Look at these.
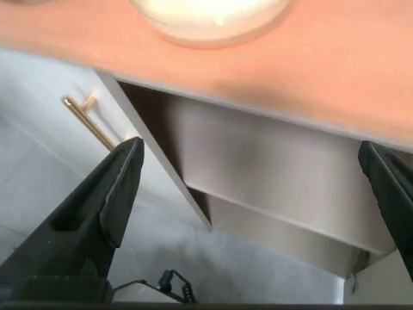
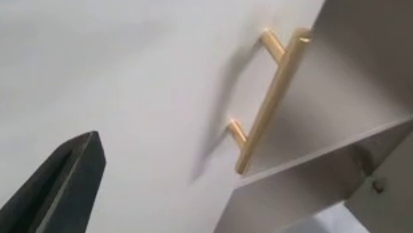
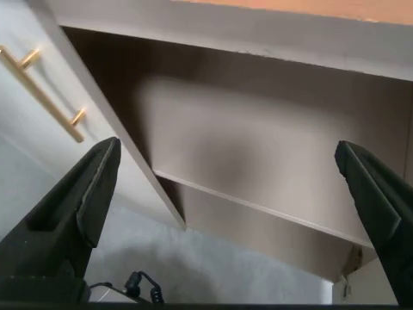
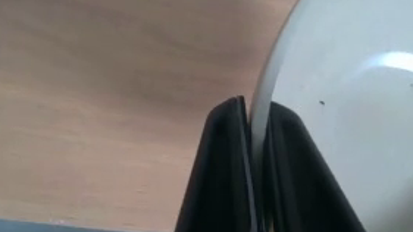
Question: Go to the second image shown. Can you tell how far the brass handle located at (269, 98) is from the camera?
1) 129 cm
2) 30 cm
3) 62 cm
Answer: 2

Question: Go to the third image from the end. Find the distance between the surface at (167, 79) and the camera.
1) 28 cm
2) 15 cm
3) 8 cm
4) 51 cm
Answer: 1

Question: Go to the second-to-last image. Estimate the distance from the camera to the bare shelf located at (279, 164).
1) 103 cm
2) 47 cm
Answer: 2

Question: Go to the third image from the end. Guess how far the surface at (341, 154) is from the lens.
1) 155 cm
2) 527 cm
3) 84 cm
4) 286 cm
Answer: 3

